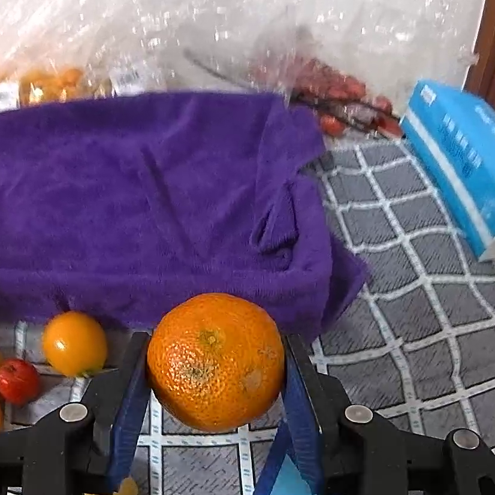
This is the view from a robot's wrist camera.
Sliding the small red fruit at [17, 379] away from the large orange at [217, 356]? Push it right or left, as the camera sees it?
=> left
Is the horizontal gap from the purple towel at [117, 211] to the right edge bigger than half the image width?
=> yes
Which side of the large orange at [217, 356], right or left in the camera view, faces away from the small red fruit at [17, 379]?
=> right
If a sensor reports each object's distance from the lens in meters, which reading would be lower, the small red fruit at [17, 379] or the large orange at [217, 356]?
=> the large orange
